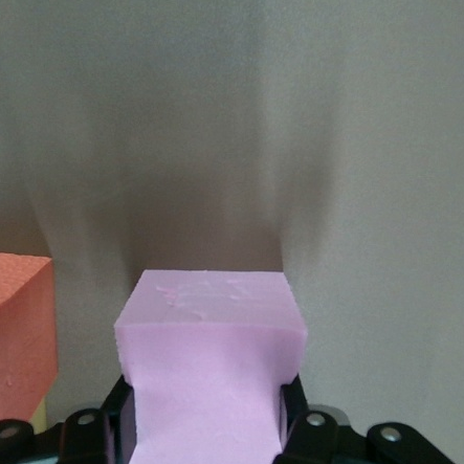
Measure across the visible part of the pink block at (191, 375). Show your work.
Physical size ~ 5.7 cm
Edge pixels: (125, 375), (294, 377)
Size in pixels = sqrt((294 - 125)**2 + (377 - 375)**2) = 169 px
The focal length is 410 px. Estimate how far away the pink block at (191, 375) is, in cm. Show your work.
Depth = focal length * physical size / size in pixels = 410 * 5.7 / 169 = 13.8 cm
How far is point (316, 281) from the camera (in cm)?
18.8
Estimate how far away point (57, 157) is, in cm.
16.6
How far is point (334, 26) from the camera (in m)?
0.154
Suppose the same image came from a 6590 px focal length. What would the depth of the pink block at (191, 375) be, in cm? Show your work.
Depth = focal length * physical size / size in pixels = 6590 * 5.7 / 169 = 222.3 cm
